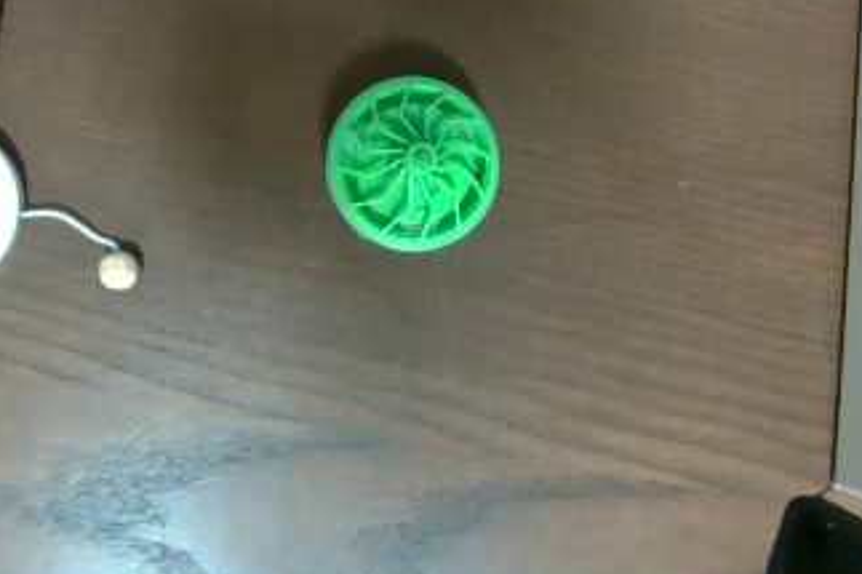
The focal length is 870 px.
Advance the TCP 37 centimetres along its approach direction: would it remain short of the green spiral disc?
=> nope
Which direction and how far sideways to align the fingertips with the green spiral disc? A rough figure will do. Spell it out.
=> two centimetres right
